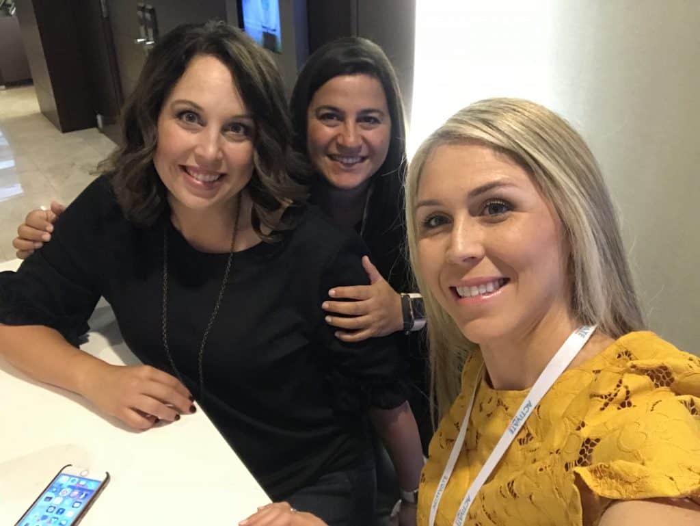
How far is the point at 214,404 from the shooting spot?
1.22 metres

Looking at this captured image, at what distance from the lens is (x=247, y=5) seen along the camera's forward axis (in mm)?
2611

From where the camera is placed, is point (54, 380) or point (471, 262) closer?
point (471, 262)

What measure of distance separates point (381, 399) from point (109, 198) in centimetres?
70

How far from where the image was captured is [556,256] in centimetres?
81

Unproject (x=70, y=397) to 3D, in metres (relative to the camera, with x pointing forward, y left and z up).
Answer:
(1.09, 0.50, -0.24)

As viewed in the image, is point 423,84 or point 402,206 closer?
point 402,206

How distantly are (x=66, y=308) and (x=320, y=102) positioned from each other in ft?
2.46

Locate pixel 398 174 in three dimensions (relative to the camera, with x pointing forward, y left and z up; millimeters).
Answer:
(1569, -124, 229)

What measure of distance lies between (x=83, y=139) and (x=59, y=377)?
452 cm

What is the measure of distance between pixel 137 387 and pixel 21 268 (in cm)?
46

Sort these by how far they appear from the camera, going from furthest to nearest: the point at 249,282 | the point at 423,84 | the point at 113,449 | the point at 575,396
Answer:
the point at 423,84 > the point at 249,282 > the point at 113,449 > the point at 575,396

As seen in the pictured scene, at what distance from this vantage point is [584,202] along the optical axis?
2.62ft

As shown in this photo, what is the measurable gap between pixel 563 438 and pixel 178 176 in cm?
81

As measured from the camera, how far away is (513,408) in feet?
2.88

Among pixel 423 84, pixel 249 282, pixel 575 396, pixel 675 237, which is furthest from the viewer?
pixel 423 84

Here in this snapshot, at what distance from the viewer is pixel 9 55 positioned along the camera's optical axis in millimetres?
6848

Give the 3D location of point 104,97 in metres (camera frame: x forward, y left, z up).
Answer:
(5.02, 2.02, 1.36)

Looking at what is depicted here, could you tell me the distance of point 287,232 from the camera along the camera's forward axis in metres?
1.17

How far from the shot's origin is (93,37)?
4.87 metres

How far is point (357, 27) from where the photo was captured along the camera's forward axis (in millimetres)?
2115

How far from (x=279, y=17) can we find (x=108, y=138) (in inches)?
128

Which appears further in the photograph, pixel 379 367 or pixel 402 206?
pixel 402 206
